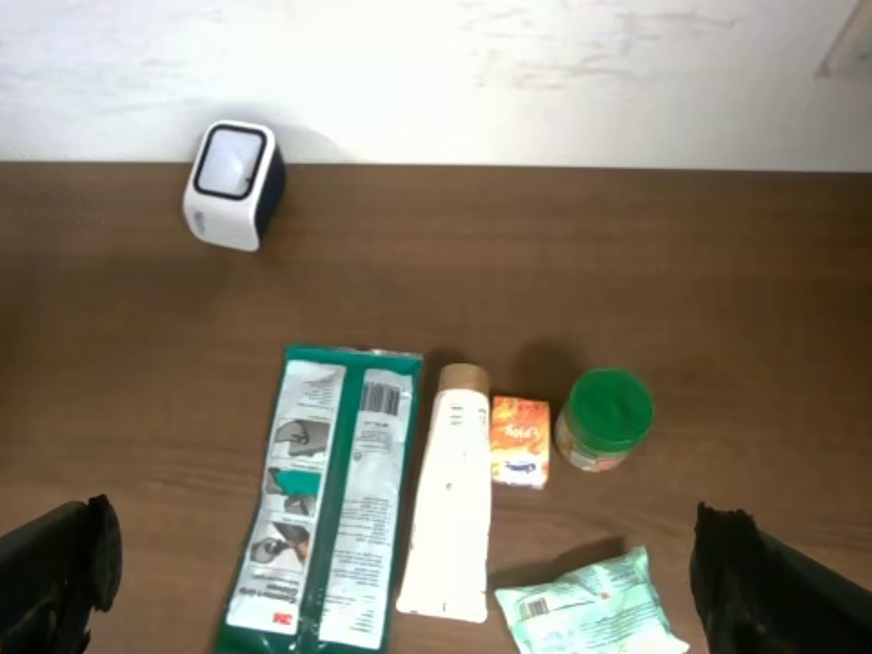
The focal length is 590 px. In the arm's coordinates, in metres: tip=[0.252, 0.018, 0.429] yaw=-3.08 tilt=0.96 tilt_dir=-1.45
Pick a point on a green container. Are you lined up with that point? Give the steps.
Green container: pixel (607, 411)
Going straight down, the gripper lands at: (436, 645)
Offset right in the picture ≈ 0.142 m
Offset up in the picture ≈ 0.164 m
Picture right, in the arm's axes = (cos(yaw), sin(yaw)) = (cos(-3.08), sin(-3.08)) = (-0.998, -0.062)
Picture up, in the arm's axes = (-sin(yaw), cos(yaw)) = (0.062, -0.998)
Move = offset right × picture right + offset up × picture up = 0.142 × (-0.998, -0.062) + 0.164 × (0.062, -0.998) = (-0.132, -0.172) m
Target = tip + move = (0.252, 0.018) + (-0.132, -0.172) = (0.120, -0.154) m
Length of the move = √((-0.132)² + (-0.172)²) = 0.217 m
Lined up (within 0.02 m)? 0.217 ≥ 0.02, so no
